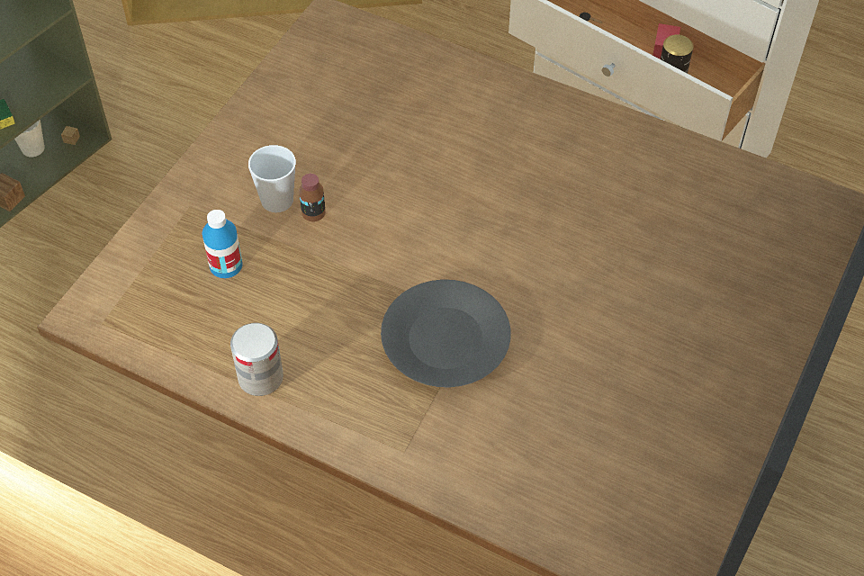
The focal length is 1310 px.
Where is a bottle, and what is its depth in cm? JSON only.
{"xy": [221, 246], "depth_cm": 219.6}
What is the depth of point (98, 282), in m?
2.264
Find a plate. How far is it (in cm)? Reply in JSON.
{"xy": [445, 333], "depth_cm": 219.8}
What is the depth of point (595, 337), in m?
2.200
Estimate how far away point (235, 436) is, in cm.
281.5
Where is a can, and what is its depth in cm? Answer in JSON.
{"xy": [256, 359], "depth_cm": 204.2}
